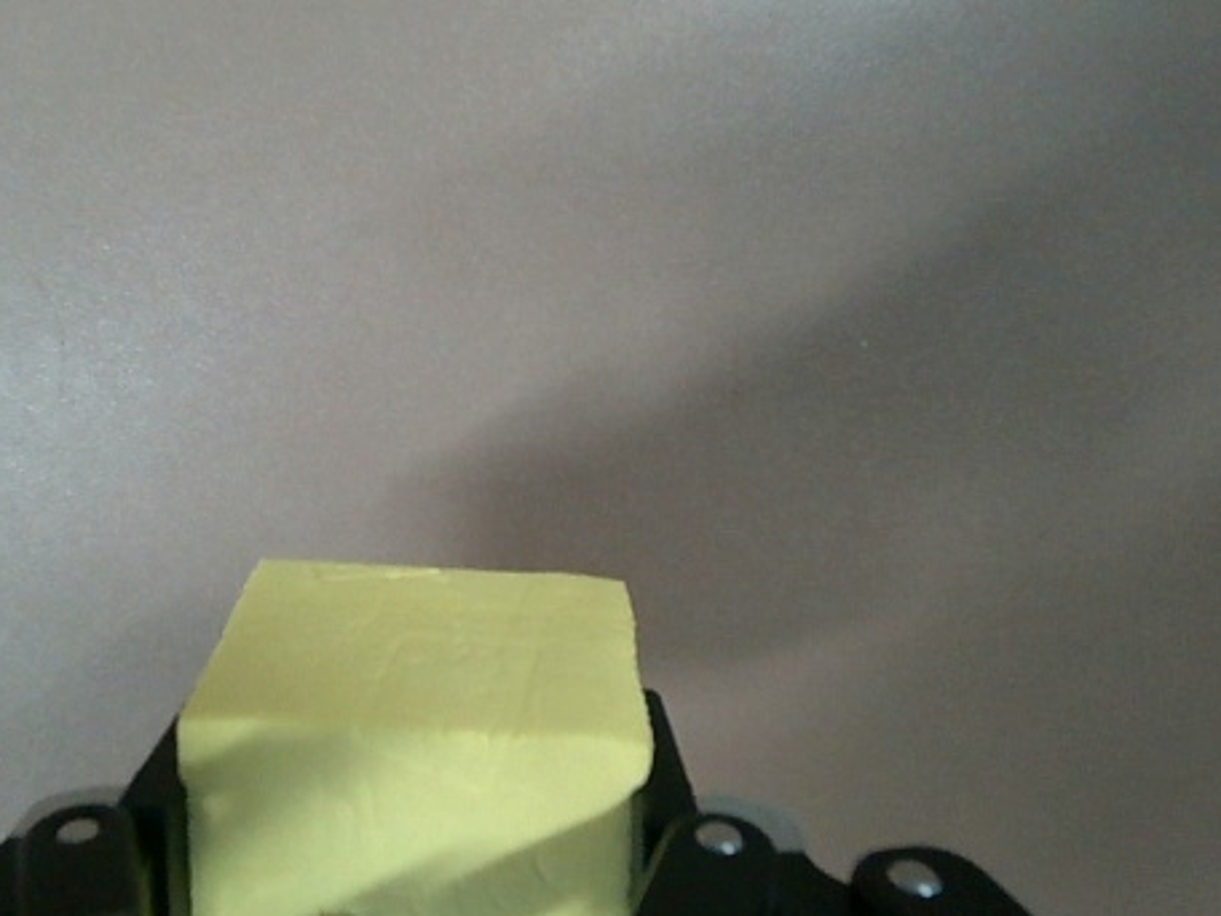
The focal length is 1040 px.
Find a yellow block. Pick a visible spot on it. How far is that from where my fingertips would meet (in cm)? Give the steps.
Where the fingertips would meet: pixel (425, 771), depth ≈ 16.4 cm
Yellow block: pixel (413, 743), depth ≈ 12.4 cm
Forward = object depth − fingertip depth = 12.4 − 16.4 = -4.0 cm
Right of the fingertips ≈ 0.1 cm
Down from the fingertips ≈ -1.9 cm
Straight-line distance = √(forward² + right² + down²) = √((-4.0)² + 0.1² + (-1.9)²) = 4.4 cm
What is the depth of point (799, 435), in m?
0.255
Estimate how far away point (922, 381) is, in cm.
25.5
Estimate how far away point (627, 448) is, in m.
0.254
